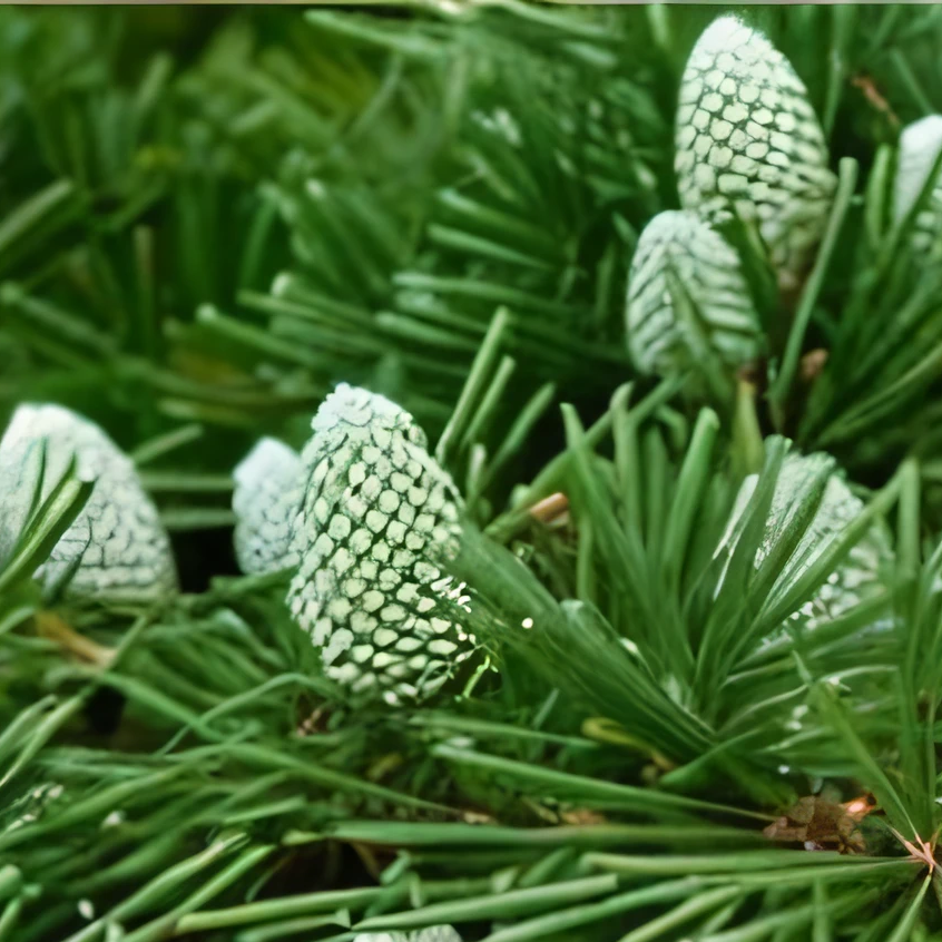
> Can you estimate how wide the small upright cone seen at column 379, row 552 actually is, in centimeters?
Around 2.3 centimeters
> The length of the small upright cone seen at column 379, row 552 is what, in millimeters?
Around 47 millimeters
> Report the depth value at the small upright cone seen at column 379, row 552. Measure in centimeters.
Around 36.8 centimeters
